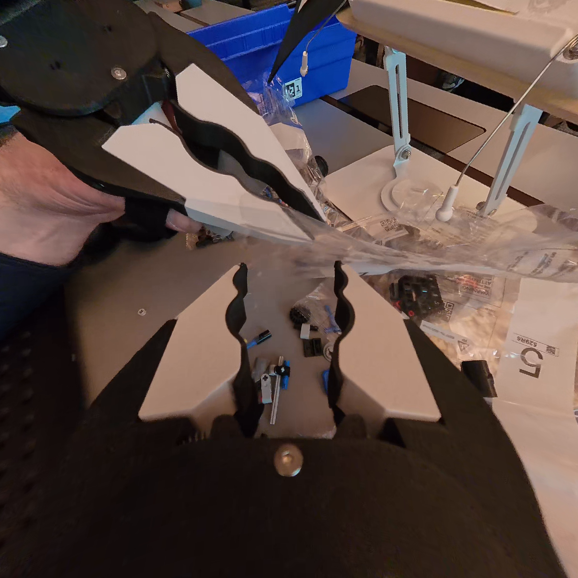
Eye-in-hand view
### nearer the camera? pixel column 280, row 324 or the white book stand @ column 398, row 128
pixel column 280, row 324

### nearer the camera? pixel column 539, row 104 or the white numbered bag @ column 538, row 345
pixel column 539, row 104

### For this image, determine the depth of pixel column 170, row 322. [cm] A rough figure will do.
9cm

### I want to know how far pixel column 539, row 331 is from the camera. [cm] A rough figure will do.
18cm

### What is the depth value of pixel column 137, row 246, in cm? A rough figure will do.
33cm

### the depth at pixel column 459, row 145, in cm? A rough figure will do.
37cm

